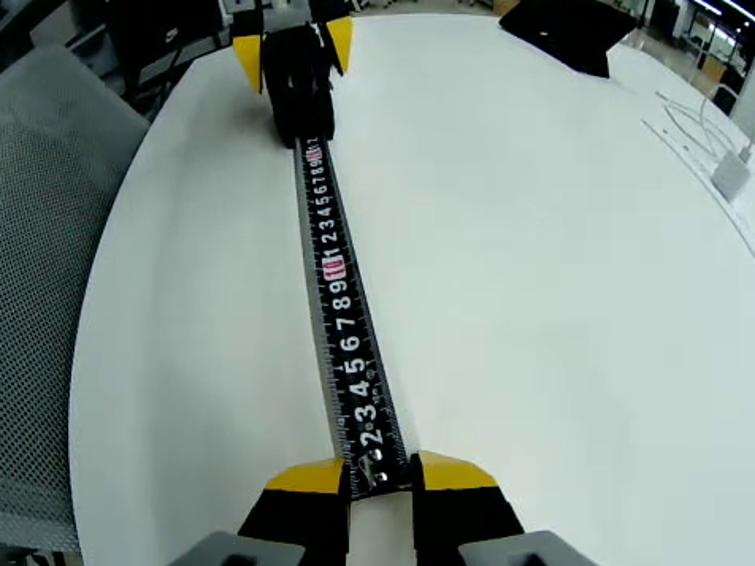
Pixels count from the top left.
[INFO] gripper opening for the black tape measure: 1.0 inches
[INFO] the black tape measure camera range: 4.9 inches
